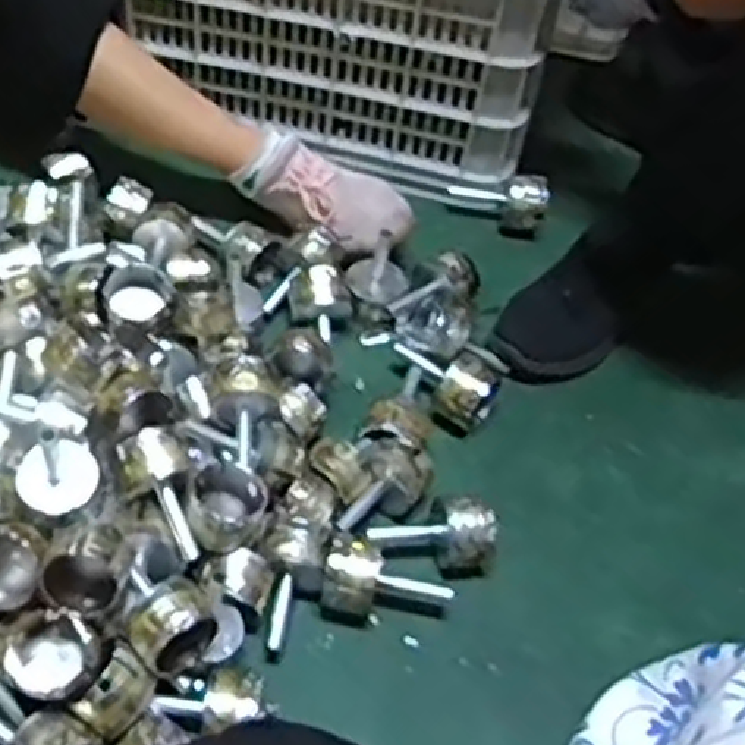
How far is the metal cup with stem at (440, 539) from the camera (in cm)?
90.0
